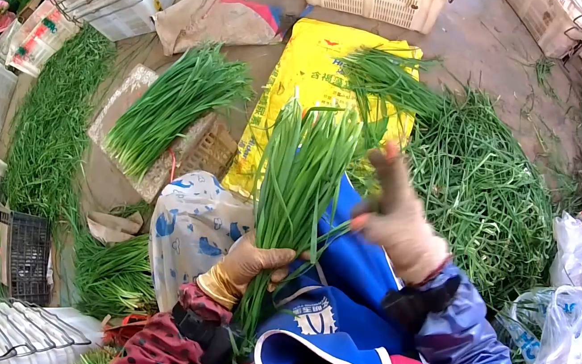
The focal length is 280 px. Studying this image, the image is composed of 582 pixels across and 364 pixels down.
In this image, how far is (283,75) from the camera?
1006mm

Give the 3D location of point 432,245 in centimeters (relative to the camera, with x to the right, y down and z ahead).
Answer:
(16.0, 7.0, 27.4)

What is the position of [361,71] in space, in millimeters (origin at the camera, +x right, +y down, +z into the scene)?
(270, -421, 964)

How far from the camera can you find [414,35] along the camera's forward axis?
1033 mm

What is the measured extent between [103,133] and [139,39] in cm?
78.1

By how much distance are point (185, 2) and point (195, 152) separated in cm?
91.5

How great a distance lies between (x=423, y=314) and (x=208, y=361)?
28.3 cm

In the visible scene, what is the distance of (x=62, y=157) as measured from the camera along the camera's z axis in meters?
1.012

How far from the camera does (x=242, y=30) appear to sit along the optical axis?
1.049 m

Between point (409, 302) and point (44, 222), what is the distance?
1521 mm

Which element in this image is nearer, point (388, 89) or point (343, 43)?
point (388, 89)

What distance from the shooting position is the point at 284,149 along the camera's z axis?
0.389 meters

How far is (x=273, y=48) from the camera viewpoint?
1.074m

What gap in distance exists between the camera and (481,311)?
0.831 feet

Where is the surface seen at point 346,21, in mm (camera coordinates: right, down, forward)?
(258, -729, 1076)

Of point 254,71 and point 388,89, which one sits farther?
point 254,71

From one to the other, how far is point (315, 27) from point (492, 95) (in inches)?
32.98

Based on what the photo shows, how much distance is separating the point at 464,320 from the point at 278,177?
30.7 centimetres

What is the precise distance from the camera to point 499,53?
0.976 metres

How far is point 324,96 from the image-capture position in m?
0.968

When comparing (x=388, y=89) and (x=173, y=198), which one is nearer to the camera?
(x=173, y=198)
